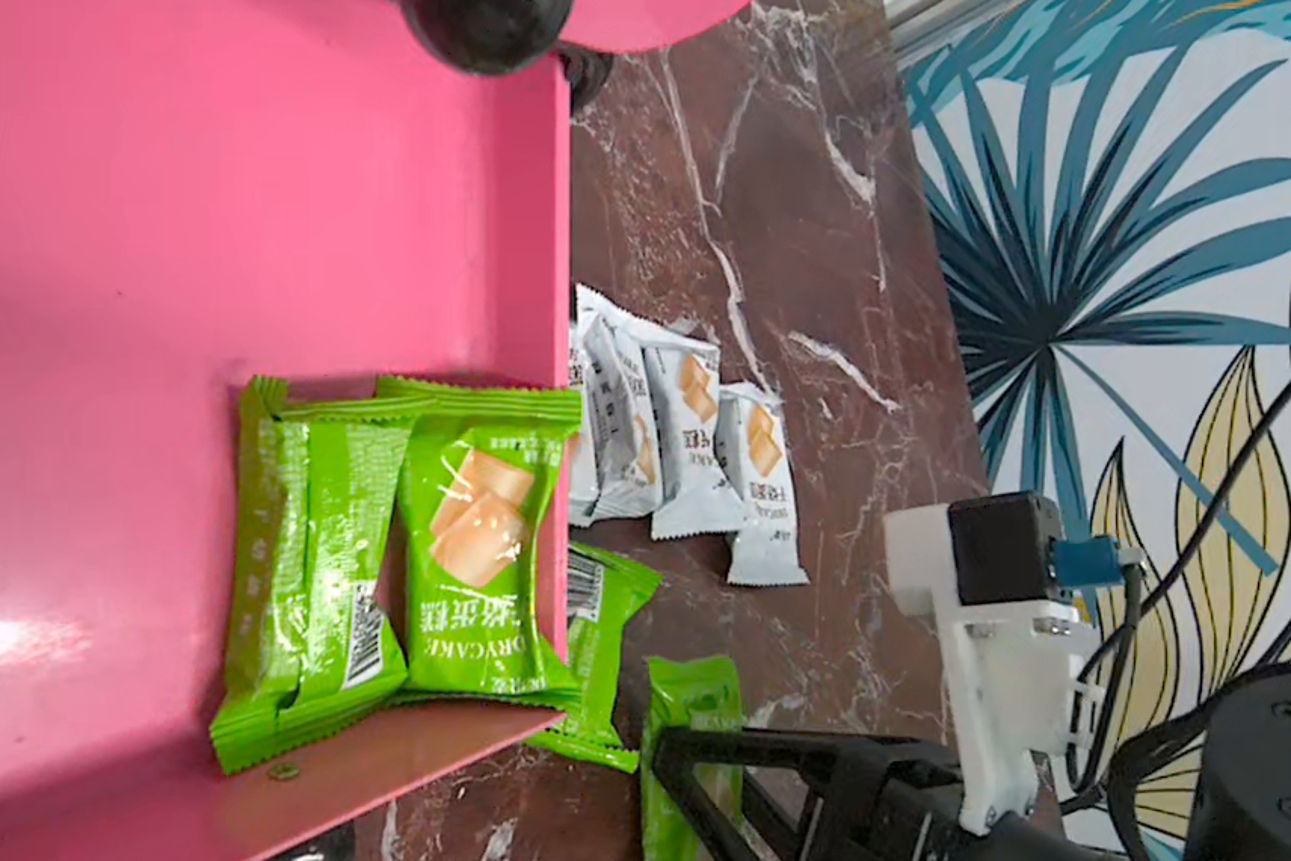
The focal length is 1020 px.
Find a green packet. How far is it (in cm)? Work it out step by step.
Pixel: (477, 469)
Edge pixels: (478, 388), (478, 695)
Size in pixels = 695 - 388 = 307 px
Real size ≈ 7.5 cm
Distance = focal length × real size / size in pixels = 1020 × 7.5 / 307 = 24.9 cm
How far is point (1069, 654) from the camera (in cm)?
29.1
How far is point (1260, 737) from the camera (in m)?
0.220
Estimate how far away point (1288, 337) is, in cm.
64.1
